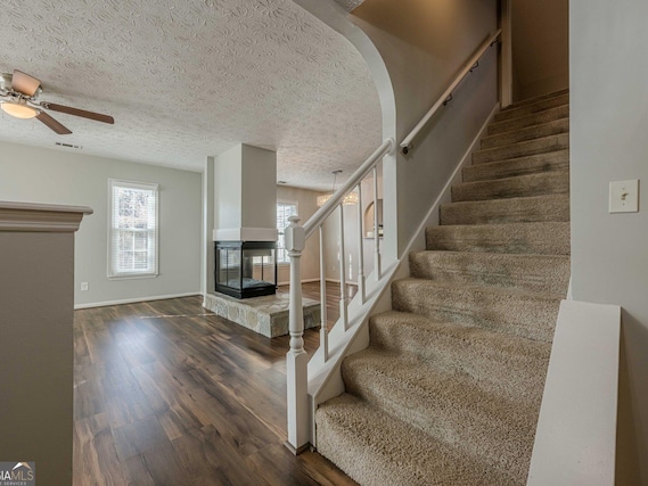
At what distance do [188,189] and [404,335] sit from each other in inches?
208

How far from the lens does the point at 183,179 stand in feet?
18.2

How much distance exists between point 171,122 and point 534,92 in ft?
16.4

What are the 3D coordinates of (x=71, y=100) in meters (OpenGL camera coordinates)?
(-2.55, 1.44, -2.93)

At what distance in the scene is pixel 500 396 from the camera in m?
1.22

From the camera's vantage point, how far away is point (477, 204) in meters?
2.19

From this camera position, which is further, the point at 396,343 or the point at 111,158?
the point at 111,158

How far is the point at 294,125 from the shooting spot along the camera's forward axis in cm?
362

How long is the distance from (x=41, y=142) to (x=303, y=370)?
5.13 metres

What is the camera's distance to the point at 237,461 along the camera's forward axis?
1.40 m

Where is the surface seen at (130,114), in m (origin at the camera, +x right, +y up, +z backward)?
(-2.15, 1.43, -3.22)

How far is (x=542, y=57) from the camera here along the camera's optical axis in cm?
400

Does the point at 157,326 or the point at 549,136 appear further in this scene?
the point at 157,326

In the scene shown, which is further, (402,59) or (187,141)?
(187,141)

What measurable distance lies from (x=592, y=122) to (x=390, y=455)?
4.93ft

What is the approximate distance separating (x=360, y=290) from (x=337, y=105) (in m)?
2.20

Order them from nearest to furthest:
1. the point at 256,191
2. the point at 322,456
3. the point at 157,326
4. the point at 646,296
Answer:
the point at 646,296 → the point at 322,456 → the point at 157,326 → the point at 256,191

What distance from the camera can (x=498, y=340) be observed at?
1338mm

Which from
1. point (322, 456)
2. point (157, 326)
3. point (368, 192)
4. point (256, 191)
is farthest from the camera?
point (368, 192)

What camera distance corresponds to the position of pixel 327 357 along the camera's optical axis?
1.62m

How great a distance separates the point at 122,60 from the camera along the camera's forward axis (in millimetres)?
2293

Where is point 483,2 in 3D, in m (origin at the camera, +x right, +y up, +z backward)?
(1.78, 2.68, -3.18)

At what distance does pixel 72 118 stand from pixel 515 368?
4646mm
